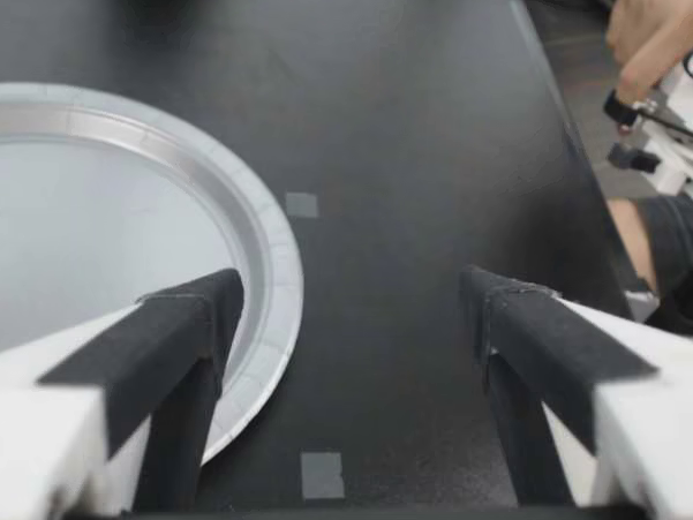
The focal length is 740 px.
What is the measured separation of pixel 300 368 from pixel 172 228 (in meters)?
0.104

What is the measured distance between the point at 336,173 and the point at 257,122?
6.1 centimetres

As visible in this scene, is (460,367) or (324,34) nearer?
(460,367)

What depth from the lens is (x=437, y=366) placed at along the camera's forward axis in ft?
1.247

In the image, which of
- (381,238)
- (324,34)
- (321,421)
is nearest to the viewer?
(321,421)

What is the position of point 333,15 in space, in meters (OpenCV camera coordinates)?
(-0.010, -0.188, 0.563)

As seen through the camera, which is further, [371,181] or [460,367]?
[371,181]

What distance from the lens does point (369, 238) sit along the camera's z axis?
0.426m

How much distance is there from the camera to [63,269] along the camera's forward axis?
365 mm

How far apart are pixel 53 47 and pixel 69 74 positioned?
0.027 meters

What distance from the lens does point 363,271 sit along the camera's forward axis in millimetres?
409

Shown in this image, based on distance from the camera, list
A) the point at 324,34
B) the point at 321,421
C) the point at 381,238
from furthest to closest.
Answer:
the point at 324,34, the point at 381,238, the point at 321,421

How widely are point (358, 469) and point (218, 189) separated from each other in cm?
17.3

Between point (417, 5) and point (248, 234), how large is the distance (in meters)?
0.304

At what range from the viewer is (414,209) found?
44.9 cm

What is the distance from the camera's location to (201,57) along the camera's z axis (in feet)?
1.622

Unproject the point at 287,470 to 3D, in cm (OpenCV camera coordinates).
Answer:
(-2.6, 9.4, 32.8)

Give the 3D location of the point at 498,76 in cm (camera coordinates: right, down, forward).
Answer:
(11.7, -14.1, 56.1)

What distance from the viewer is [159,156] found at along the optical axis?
42.2 centimetres

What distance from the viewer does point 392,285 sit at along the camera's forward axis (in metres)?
0.407

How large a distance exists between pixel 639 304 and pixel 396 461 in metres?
0.194

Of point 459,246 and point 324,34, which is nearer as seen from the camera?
point 459,246

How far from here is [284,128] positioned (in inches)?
18.45
